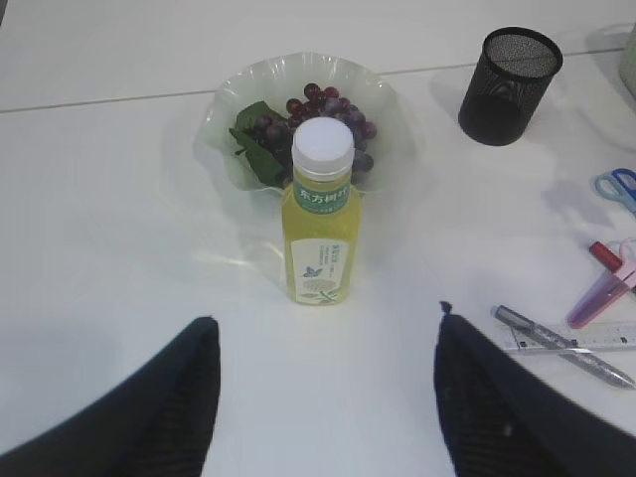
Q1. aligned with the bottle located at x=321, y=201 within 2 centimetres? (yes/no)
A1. no

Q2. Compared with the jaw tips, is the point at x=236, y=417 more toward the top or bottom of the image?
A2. bottom

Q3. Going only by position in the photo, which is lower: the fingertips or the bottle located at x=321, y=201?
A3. the fingertips

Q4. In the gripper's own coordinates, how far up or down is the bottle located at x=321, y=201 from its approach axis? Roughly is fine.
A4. down by 3 centimetres

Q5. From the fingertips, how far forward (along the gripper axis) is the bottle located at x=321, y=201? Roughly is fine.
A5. approx. 22 centimetres

